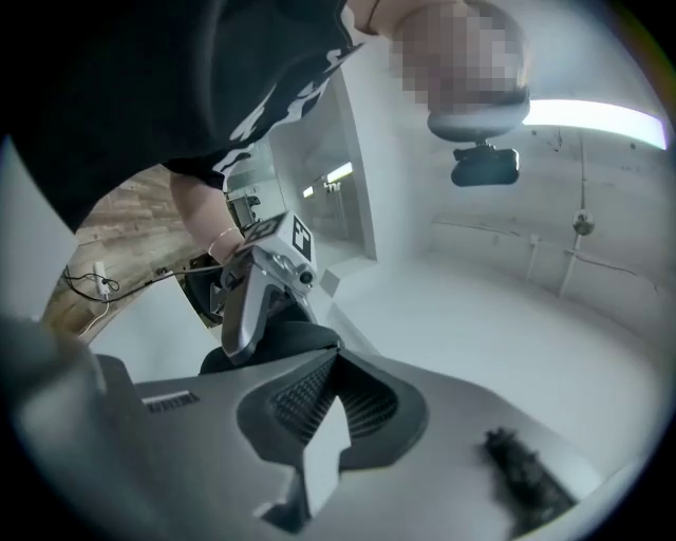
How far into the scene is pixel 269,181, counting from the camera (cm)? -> Roughly 607 cm
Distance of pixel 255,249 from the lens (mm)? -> Roughly 148 mm
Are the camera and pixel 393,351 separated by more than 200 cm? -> Nope
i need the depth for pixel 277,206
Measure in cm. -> Roughly 656 cm
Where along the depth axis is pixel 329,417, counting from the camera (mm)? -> Roughly 756 mm
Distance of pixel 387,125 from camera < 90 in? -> Yep
